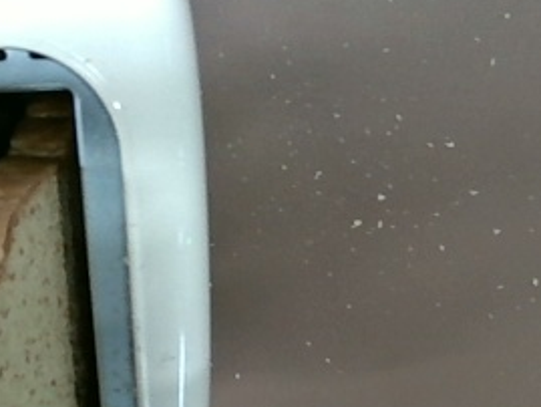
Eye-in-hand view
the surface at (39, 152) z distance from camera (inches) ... 8.0
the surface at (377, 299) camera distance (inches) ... 15.7
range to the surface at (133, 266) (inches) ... 8.0
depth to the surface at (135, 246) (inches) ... 7.9
